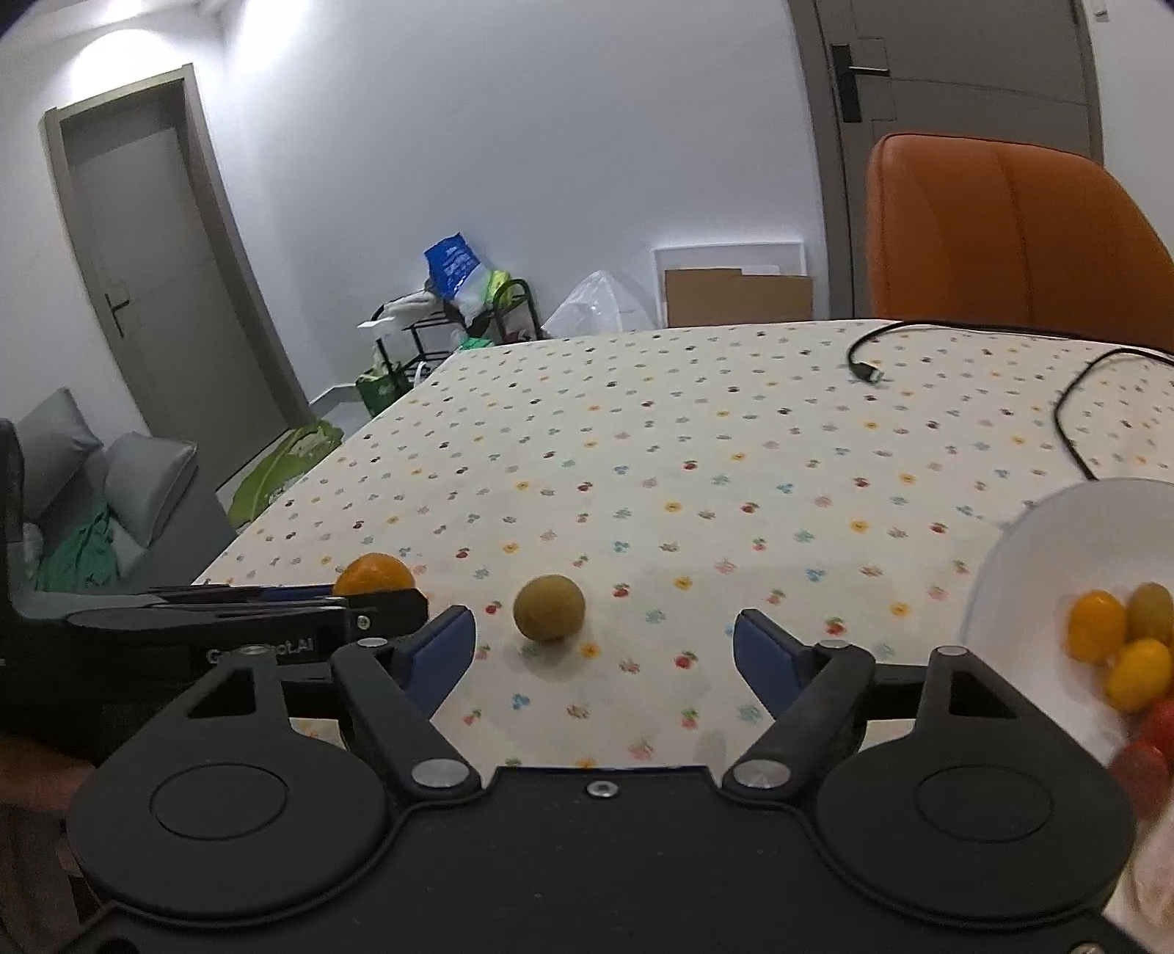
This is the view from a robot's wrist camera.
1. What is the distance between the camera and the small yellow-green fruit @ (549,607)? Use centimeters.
About 20.2 cm.
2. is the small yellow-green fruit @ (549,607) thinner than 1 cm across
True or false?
False
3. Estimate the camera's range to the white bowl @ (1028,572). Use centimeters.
Around 14.2 cm.
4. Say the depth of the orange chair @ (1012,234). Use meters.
Roughly 0.415 m from the viewpoint.
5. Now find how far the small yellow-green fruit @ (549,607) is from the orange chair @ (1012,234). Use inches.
Estimated: 23.4 in.
